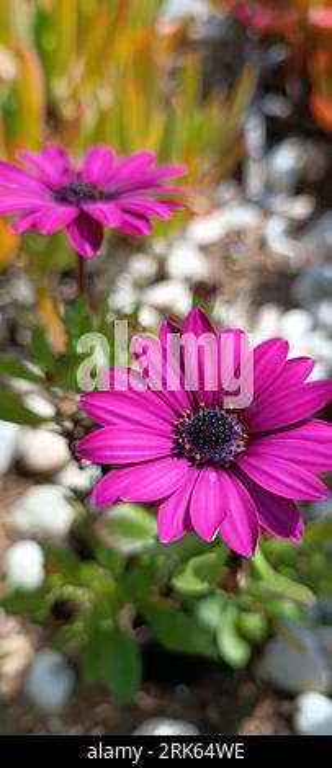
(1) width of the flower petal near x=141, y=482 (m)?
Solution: 0.008 meters
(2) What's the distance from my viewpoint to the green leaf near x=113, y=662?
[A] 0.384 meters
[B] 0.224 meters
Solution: [A]
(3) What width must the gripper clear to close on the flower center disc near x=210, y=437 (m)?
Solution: 0.015 meters
